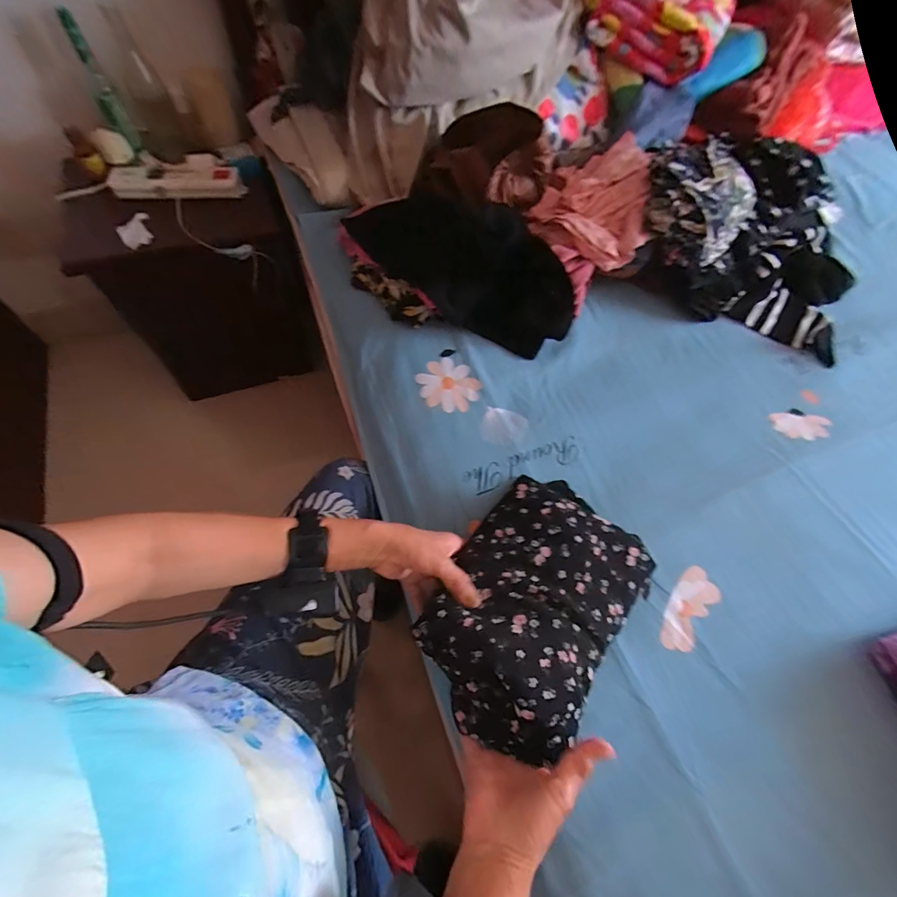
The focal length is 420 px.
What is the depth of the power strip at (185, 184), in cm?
88.5
